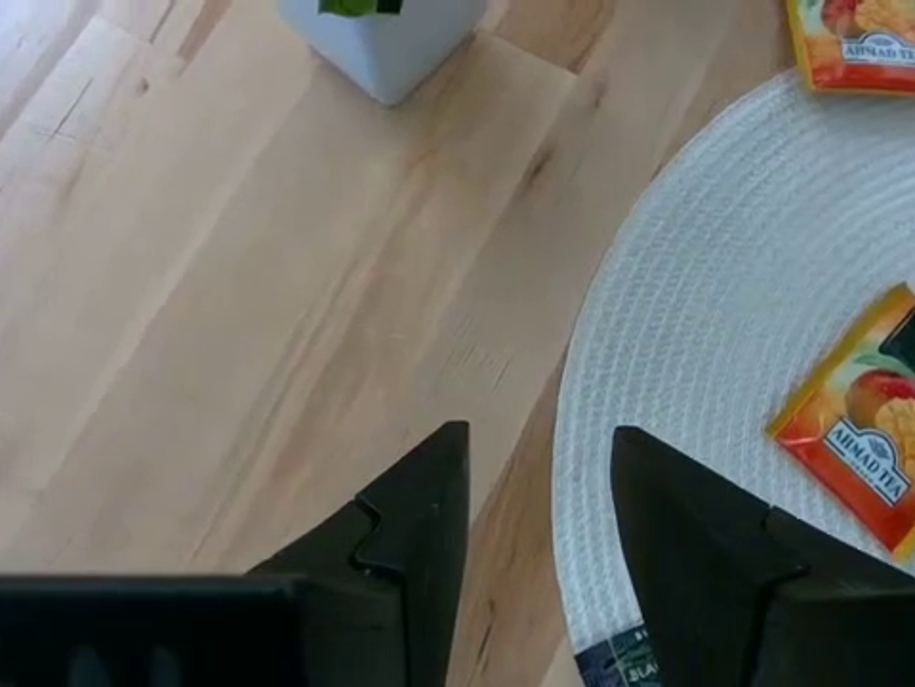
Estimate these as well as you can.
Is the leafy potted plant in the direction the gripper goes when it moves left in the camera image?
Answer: Yes.
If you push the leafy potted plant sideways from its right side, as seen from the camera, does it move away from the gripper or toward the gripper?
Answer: Away from the gripper.
